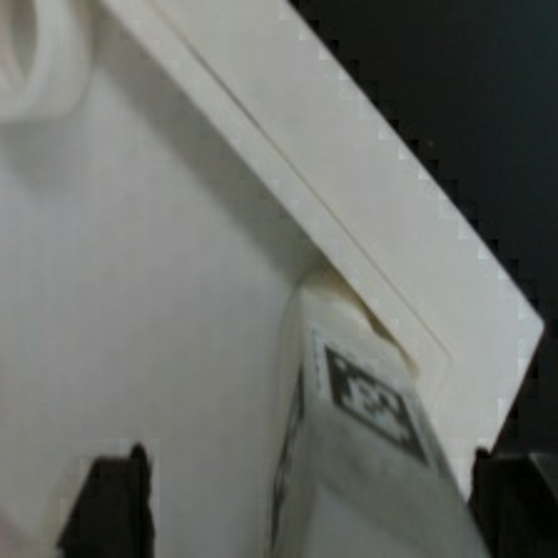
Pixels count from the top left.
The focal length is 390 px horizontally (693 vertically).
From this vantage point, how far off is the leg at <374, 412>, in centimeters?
Around 7.7 centimeters.
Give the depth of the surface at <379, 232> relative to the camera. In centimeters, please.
The surface at <379, 232> sits about 11.7 centimeters away.
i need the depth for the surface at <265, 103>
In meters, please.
It's 0.113 meters away.
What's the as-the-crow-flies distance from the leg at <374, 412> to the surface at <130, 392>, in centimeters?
It comes to 10.5 centimeters.
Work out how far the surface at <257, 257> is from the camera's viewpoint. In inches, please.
It's roughly 5.6 inches from the lens.
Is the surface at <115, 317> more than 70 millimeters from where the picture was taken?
yes
